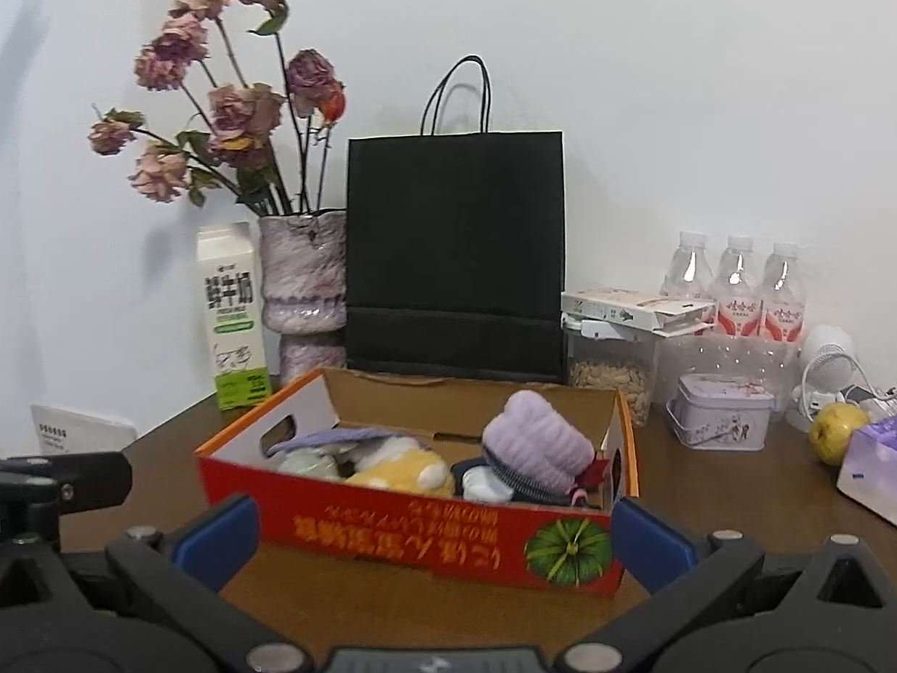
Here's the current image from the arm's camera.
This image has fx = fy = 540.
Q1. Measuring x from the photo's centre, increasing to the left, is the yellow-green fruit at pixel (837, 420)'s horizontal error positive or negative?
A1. negative

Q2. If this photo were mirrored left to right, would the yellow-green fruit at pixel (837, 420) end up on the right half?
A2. no

